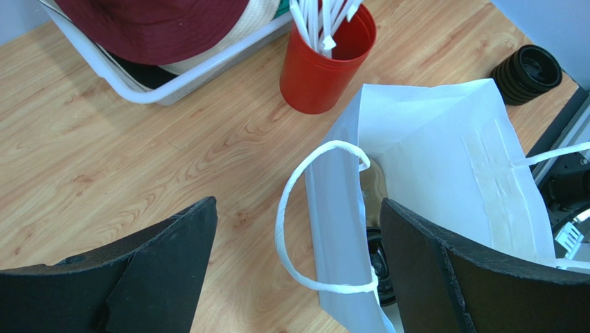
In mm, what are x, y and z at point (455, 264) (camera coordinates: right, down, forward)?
(41, 25, 78)

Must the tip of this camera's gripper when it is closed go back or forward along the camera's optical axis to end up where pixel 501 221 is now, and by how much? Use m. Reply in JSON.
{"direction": "forward", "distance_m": 0.106}

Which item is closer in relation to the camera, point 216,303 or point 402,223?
point 402,223

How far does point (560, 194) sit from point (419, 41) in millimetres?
371

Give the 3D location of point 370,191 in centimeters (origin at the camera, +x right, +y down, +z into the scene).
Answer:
(10.6, 3.3, 44.8)

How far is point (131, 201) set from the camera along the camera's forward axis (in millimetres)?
420

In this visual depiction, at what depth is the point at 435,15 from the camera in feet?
1.98

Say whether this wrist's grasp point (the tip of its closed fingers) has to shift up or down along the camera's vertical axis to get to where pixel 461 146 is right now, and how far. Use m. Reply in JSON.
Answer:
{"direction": "up", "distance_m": 0.040}

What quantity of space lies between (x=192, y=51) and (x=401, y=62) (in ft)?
1.24

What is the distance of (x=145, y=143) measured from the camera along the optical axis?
1.451 ft

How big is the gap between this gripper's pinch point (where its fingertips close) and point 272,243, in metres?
0.31

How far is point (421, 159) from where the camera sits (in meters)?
0.36

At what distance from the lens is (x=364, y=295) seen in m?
0.20

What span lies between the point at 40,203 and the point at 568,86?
96.5 cm

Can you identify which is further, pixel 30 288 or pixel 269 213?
pixel 269 213

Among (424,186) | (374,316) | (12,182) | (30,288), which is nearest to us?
(30,288)

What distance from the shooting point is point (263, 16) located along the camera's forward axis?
0.40m

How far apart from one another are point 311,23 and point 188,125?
0.771 feet

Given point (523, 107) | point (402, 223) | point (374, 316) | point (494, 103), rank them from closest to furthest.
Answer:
point (402, 223), point (374, 316), point (494, 103), point (523, 107)

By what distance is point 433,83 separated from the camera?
22.11 inches

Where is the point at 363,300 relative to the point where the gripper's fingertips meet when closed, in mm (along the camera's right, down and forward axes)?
(46, 73, 58)

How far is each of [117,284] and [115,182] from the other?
16.40 inches

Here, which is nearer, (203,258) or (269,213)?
(203,258)

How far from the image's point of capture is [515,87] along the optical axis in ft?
1.71

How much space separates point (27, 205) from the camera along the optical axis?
15.60 inches

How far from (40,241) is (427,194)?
0.50m

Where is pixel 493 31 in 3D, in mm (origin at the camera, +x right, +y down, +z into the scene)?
(405, -288, 620)
